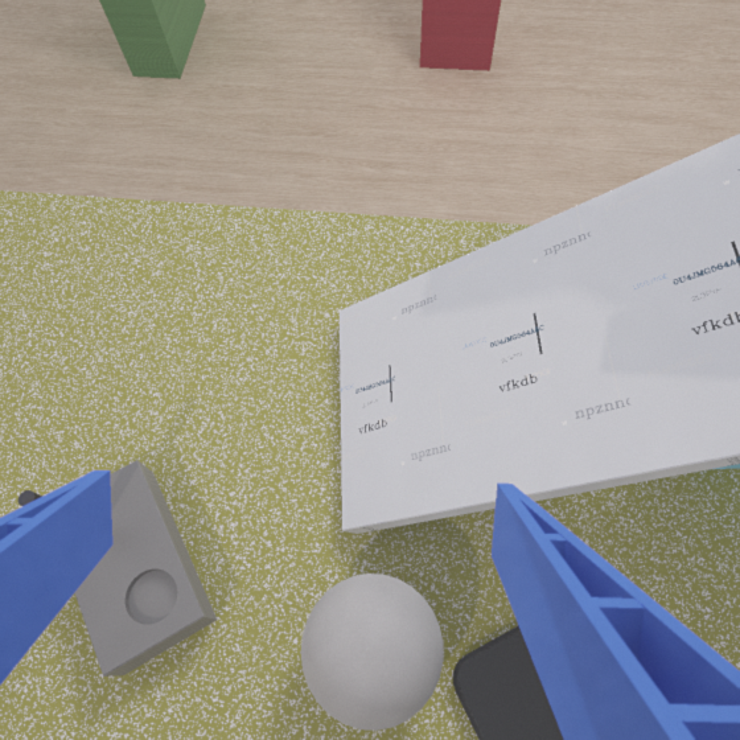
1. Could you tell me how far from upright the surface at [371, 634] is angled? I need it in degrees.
81°
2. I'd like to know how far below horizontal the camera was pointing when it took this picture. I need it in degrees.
64°
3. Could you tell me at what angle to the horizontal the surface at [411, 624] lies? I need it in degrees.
38°
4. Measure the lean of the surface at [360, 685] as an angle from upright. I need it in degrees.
64°
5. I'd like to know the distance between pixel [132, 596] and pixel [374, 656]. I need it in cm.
11.6 centimeters
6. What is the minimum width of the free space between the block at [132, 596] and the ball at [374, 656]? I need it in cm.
4.4 centimeters
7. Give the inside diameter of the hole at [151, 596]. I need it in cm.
2.3 centimeters
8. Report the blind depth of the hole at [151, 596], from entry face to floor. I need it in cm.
0.4 centimeters
